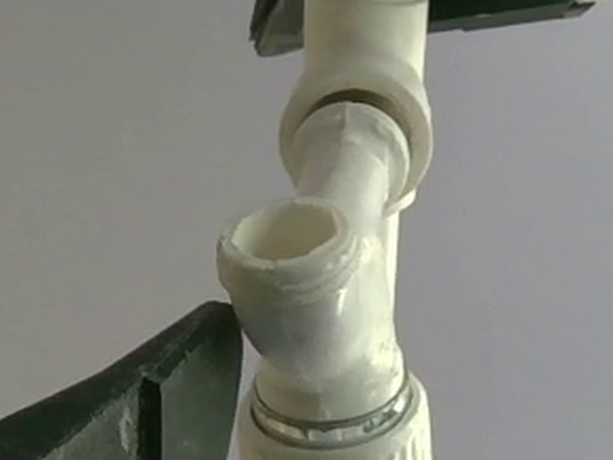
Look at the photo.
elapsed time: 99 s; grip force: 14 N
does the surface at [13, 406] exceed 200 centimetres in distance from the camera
no

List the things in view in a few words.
White pipe fittings, dark gripper fingers, plain grey background

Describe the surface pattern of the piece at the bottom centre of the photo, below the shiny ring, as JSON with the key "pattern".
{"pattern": "vertical ridges"}

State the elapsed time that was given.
The elapsed time is 99 s.

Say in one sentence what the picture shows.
White plastic pipe fittings, one with an open round end, are seen against a plain greyish background with dark gripper fingers at the edges.

